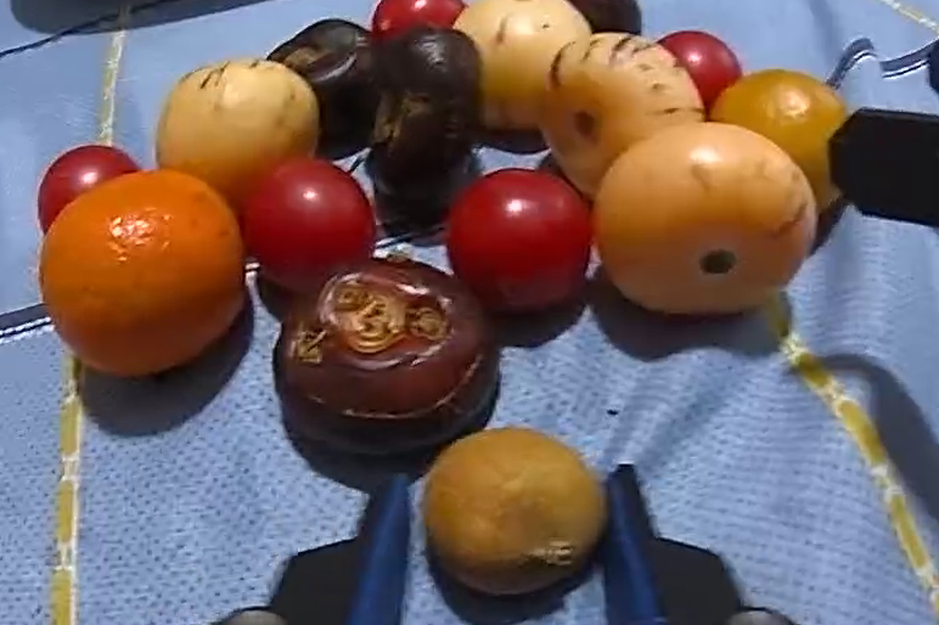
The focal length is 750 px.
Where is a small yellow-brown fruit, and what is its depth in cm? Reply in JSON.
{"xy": [516, 506], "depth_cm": 10.6}
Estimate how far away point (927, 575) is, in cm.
11.1
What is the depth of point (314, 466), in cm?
13.7
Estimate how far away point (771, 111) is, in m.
0.156
